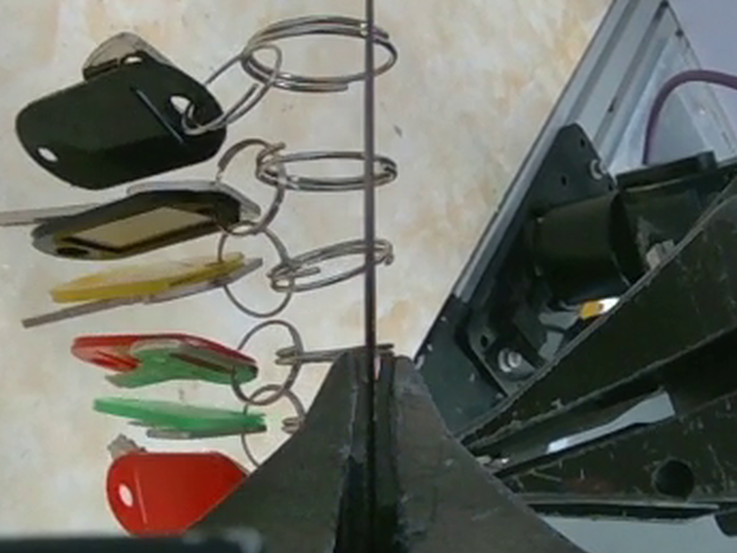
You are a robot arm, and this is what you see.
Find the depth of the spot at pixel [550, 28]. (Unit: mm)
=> Roughly 627 mm.
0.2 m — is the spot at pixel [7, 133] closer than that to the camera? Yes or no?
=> No
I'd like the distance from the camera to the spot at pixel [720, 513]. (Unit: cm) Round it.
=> 23 cm.
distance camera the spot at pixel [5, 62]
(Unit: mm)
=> 344 mm or so.
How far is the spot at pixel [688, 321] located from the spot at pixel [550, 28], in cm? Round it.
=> My estimate is 49 cm.
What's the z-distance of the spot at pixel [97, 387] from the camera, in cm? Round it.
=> Its depth is about 35 cm.
